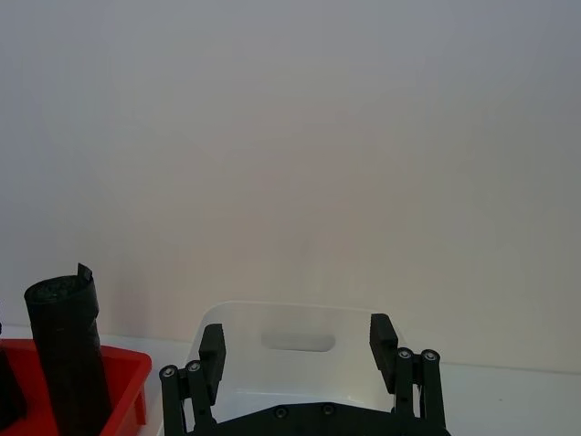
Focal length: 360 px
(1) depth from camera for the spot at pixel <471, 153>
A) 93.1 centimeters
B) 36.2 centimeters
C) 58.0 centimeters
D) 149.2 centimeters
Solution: B
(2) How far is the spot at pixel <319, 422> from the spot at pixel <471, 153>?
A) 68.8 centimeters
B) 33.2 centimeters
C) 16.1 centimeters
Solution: B
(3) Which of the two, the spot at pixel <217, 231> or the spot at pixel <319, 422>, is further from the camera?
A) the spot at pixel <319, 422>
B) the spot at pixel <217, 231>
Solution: B
